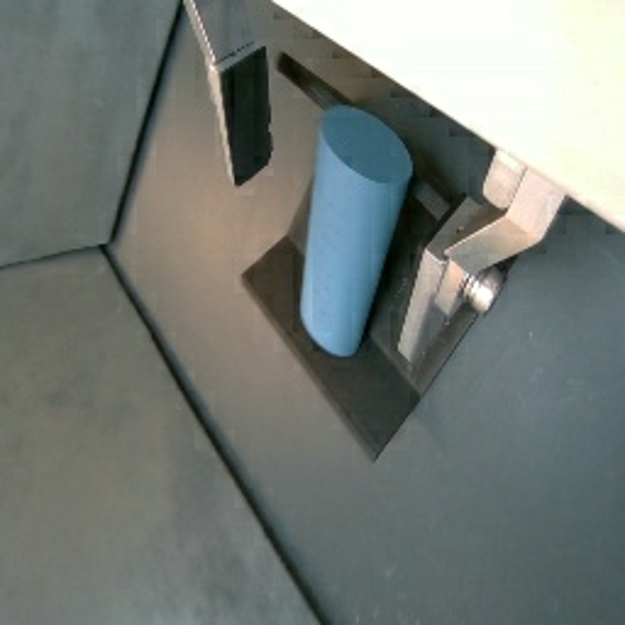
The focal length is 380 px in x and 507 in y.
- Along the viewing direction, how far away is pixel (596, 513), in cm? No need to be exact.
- 19 cm, roughly.
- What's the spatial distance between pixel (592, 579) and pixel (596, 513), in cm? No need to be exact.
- Straight line: 3 cm.
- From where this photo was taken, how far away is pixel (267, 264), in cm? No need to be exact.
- Estimated at 25 cm.
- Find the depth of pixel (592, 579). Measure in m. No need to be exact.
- About 0.19 m from the camera.
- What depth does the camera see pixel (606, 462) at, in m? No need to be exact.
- Depth: 0.18 m.
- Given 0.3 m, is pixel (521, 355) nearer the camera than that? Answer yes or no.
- yes
